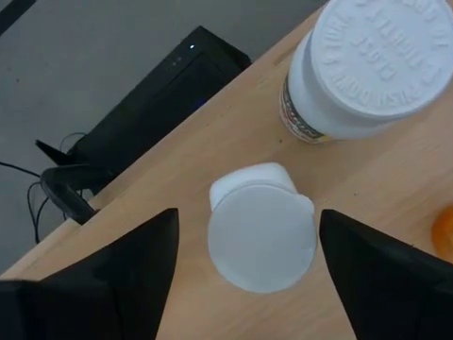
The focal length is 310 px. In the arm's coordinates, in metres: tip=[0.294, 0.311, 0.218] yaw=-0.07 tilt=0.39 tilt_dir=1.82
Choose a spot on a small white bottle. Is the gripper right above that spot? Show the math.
Small white bottle: pixel (260, 231)
Spot straight below the gripper: (255, 226)
Error right in the image ≈ 0.002 m
Error up in the image ≈ -0.001 m
Image right, in the arm's axes = (cos(yaw), sin(yaw)) = (cos(-0.07), sin(-0.07)) = (0.998, -0.070)
Image up, in the arm's axes = (-sin(yaw), cos(yaw)) = (0.070, 0.998)
Move = error right * image right + error up * image up = 0.002 * (0.998, -0.070) + (-0.001) * (0.070, 0.998) = (0.002, -0.001) m
New position = tip + move = (0.294, 0.311) + (0.002, -0.001) = (0.296, 0.310) m
Length of the move = sqrt(0.002^2 + (-0.001)^2) = 0.002 m
Lined up (within 0.02 m)? 0.002 < 0.02, so yes
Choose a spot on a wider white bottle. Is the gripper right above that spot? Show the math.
Wider white bottle: pixel (372, 61)
Spot straight below the gripper: (255, 226)
Error right in the image ≈ 0.036 m
Error up in the image ≈ 0.052 m
Image right, in the arm's axes = (cos(yaw), sin(yaw)) = (cos(-0.07), sin(-0.07)) = (0.998, -0.070)
Image up, in the arm's axes = (-sin(yaw), cos(yaw)) = (0.070, 0.998)
Move = error right * image right + error up * image up = 0.036 * (0.998, -0.070) + 0.052 * (0.070, 0.998) = (0.040, 0.049) m
New position = tip + move = (0.294, 0.311) + (0.040, 0.049) = (0.334, 0.360) m
Length of the move = sqrt(0.040^2 + 0.049^2) = 0.063 m
Lined up (within 0.02 m)? 0.063 >= 0.02, so no
